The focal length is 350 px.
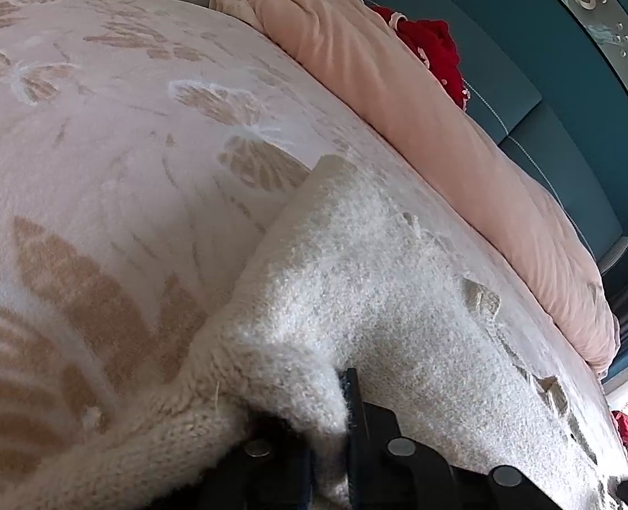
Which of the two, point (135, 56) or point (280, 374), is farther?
point (135, 56)

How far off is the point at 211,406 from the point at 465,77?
1581 millimetres

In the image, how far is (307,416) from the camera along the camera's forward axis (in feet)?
0.248

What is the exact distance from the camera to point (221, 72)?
0.813 feet

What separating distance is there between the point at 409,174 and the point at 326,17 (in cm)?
36.5

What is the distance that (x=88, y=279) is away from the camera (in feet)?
0.244

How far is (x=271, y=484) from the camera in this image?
0.060 m

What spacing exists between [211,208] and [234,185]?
2.6 centimetres

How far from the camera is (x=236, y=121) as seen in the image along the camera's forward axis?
0.197 meters

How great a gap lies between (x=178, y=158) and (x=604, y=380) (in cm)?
218.2

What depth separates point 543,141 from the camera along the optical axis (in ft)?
4.271

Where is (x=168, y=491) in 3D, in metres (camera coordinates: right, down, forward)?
(-0.032, 0.049, 0.057)

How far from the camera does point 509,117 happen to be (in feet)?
4.224

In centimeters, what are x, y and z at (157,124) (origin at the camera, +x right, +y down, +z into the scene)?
(-7.1, -6.1, 13.8)

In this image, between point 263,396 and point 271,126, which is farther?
point 271,126

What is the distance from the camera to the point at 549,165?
132.7cm

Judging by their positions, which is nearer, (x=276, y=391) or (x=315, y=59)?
(x=276, y=391)

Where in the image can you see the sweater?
[384,293]
